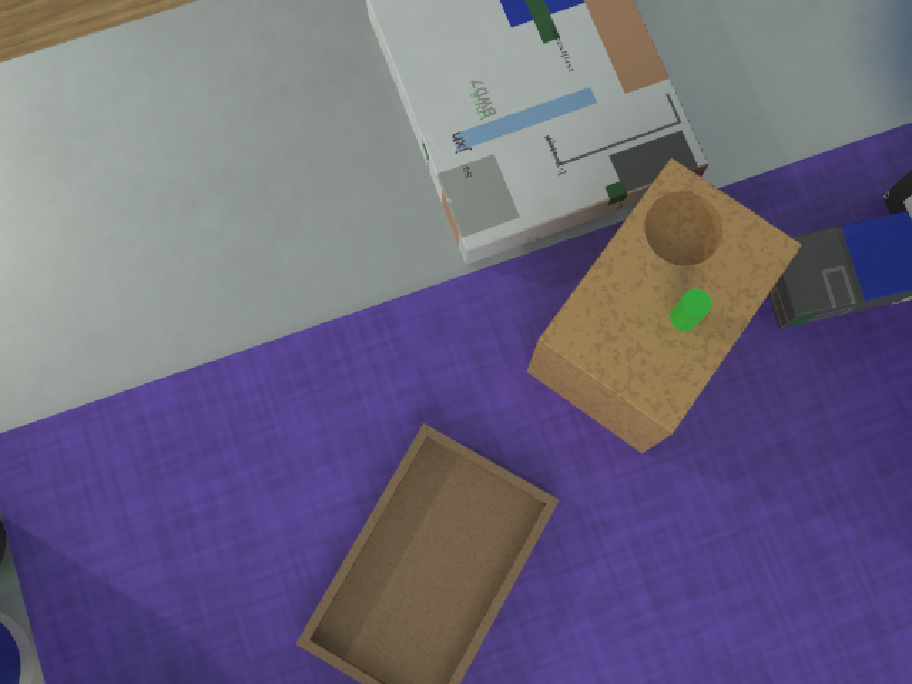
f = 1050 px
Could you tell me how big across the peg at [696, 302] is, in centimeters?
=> 1.1 cm
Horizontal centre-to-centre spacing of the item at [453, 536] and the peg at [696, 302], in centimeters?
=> 14.4 cm
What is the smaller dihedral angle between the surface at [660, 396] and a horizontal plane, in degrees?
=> 0°
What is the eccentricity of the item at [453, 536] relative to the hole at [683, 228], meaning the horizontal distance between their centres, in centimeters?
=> 17.4 cm
